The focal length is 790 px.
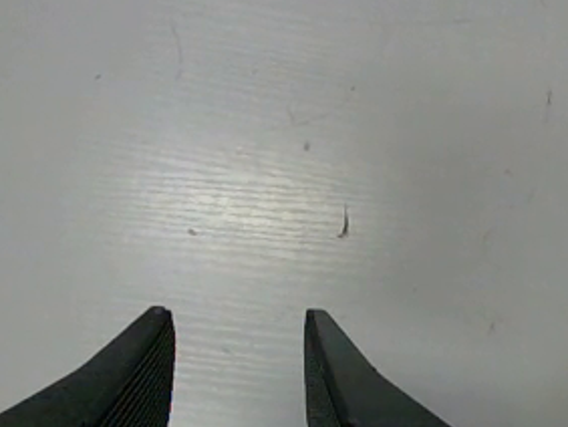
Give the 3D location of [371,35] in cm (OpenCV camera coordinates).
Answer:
(4.1, -8.3, 37.0)

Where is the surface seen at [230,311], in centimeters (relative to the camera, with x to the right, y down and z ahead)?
(-2.4, 4.5, 35.8)

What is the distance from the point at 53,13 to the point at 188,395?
19.2cm

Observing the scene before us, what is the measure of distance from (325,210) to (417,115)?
6.1 cm

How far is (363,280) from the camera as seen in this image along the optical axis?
1.174 ft

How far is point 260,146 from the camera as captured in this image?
0.366m

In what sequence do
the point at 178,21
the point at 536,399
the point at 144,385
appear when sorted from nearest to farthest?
the point at 144,385 < the point at 536,399 < the point at 178,21

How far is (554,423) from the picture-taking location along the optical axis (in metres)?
0.347

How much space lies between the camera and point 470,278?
1.168 ft

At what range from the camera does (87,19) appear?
376mm

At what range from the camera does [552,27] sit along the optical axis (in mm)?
367

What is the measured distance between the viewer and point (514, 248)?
35.7cm

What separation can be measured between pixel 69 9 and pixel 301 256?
0.163 m

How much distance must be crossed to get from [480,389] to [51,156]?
0.224m

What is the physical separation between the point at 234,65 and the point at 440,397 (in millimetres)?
179

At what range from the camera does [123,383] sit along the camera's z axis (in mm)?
104

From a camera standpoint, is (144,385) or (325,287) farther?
(325,287)

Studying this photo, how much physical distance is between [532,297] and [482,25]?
12.7 centimetres

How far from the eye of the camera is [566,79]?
1.195ft

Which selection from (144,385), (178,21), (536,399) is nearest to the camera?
(144,385)

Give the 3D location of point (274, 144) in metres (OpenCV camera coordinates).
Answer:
(-0.004, -0.032, 0.366)

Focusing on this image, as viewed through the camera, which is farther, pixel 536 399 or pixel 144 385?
pixel 536 399
